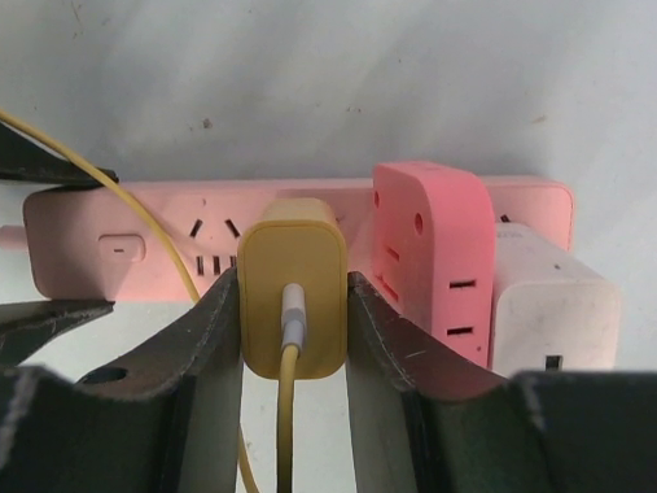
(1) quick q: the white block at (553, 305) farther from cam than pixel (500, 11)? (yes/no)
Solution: No
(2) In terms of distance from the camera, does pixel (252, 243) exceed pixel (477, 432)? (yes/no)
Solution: Yes
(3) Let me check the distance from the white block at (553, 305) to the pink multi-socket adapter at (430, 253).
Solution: ~3.7 cm
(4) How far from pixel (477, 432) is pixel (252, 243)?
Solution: ~8.7 cm
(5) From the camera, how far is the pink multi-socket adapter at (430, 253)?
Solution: ~12.9 cm
